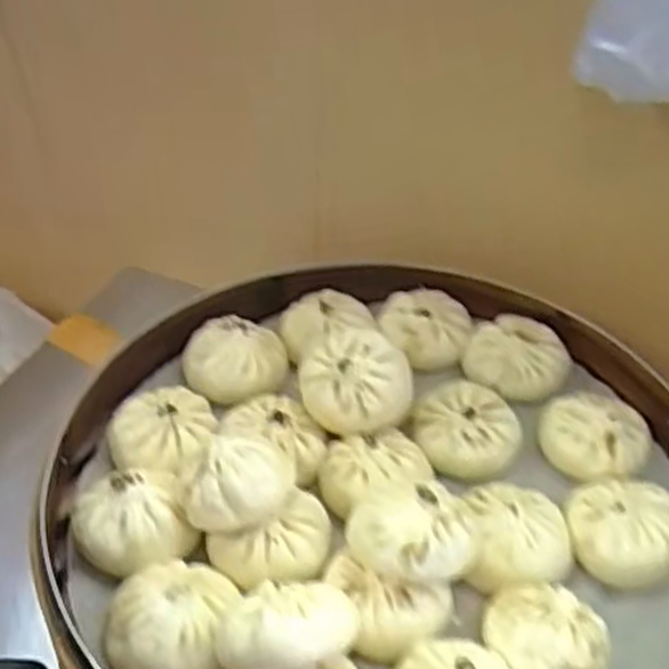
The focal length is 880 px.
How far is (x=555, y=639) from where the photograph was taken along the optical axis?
549 millimetres

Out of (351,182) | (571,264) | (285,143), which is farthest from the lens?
(351,182)

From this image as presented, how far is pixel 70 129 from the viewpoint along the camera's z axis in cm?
102.2

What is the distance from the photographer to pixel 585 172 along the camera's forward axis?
29.65 inches

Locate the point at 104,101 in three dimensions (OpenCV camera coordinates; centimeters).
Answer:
(-24.6, -24.9, 94.1)

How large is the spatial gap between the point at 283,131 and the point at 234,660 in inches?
23.21

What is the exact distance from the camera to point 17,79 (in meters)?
0.972

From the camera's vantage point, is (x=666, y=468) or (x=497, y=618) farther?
(x=666, y=468)

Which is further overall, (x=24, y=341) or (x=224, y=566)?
(x=24, y=341)

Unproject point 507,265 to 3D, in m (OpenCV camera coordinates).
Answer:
(0.174, -0.070, 0.893)

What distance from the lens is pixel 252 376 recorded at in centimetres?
73.3

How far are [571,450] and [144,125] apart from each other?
57.5 cm

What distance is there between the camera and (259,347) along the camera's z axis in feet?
2.451

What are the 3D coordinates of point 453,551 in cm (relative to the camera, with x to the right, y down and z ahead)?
(7.8, 14.2, 57.7)

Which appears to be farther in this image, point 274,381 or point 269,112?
point 269,112

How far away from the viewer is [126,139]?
1018 millimetres

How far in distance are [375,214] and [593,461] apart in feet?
1.945

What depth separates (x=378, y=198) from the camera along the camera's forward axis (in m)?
1.143

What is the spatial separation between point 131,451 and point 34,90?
1.656ft

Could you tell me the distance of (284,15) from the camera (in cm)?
65.1

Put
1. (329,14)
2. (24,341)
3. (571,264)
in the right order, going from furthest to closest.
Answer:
(24,341), (571,264), (329,14)

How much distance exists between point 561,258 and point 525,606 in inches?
15.06

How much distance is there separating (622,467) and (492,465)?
105 millimetres
